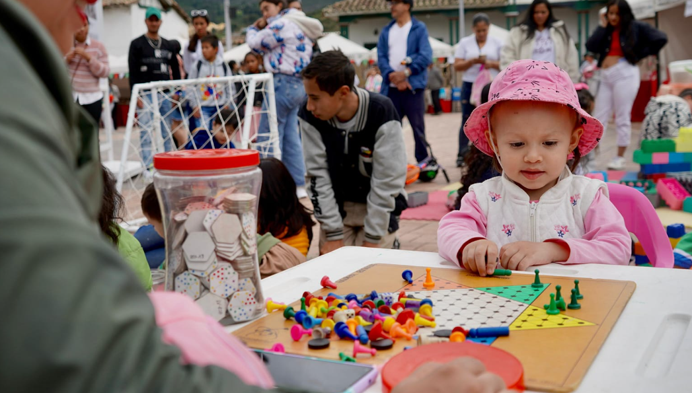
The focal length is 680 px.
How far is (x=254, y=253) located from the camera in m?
1.39

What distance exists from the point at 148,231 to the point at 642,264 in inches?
103

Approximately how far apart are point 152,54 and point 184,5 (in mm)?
52257

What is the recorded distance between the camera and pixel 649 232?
2249 mm

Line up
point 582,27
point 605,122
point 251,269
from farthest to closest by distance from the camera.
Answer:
point 582,27 > point 605,122 > point 251,269

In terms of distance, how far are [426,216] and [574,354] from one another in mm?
4858

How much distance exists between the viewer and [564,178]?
2.28m

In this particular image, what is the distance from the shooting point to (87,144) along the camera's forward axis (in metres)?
0.67

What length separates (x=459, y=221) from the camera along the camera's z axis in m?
2.18

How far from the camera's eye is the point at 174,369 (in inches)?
21.4

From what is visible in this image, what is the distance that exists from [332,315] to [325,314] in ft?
0.09

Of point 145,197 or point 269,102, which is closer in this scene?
point 145,197

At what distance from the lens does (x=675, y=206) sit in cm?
602

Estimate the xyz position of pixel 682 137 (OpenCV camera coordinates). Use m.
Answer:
(3.29, -0.58, 6.62)

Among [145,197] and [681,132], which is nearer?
[145,197]

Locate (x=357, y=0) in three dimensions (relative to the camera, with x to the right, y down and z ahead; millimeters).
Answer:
(589, -10260, 35197)

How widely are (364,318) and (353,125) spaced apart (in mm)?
2829

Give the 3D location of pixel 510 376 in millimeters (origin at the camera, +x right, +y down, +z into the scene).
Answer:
(235, 256, 971)

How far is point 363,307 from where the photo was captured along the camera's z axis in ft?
4.63

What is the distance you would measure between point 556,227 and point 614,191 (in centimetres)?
32

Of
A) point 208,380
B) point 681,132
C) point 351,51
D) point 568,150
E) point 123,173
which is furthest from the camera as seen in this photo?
point 351,51

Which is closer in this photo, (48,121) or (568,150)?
(48,121)

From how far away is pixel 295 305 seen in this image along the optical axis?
149 cm
